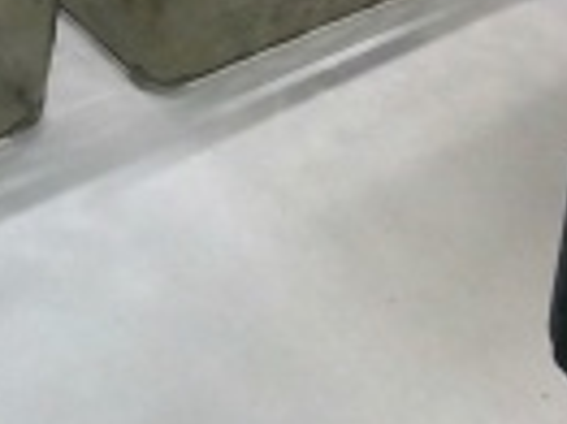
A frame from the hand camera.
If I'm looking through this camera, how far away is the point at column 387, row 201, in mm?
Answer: It's roughly 276 mm from the lens.
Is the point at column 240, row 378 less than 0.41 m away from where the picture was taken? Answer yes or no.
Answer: Yes
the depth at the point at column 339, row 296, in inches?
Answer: That's 9.7 in.
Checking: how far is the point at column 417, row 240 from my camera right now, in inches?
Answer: The camera is 10.6 in from the point at column 417, row 240.
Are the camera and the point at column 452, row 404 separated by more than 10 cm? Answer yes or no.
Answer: Yes
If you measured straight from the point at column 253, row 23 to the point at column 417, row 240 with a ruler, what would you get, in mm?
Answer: Roughly 83 mm in a straight line.
